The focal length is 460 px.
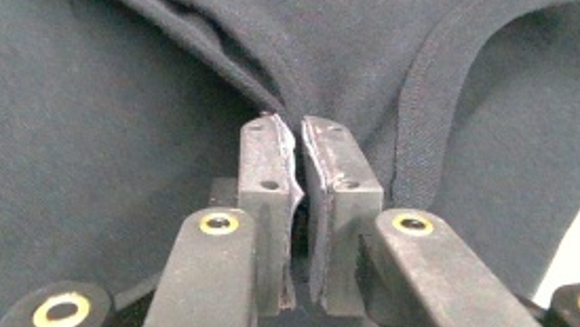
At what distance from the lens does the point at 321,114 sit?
0.141m

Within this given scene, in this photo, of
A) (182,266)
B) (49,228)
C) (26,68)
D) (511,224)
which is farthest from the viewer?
(511,224)

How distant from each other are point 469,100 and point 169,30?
116mm

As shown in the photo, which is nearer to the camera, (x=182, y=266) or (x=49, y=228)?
(x=182, y=266)

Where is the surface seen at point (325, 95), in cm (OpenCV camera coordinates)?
(1.1, -2.2, 14.7)

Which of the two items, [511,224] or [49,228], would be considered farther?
[511,224]

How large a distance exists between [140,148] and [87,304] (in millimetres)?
77

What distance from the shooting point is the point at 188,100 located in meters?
0.149

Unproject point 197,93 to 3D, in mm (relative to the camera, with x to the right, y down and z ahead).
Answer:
(-31, -23, 151)

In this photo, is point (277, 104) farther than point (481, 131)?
No

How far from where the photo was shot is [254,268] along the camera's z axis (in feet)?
0.222

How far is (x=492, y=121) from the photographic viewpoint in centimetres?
18.5

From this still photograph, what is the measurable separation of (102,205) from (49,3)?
3.01 inches

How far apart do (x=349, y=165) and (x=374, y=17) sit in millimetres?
98

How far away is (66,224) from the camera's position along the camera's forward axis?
0.361 ft

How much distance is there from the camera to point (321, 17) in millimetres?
163

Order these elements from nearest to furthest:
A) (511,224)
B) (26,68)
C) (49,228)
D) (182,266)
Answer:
1. (182,266)
2. (49,228)
3. (26,68)
4. (511,224)

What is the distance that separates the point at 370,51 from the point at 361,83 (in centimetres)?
1.8

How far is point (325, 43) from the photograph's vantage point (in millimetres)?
160

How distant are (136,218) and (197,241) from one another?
0.186 feet

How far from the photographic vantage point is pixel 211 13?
0.145 m

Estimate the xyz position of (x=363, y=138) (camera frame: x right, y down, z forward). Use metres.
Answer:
(0.022, -0.008, 0.141)

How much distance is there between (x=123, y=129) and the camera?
0.438ft
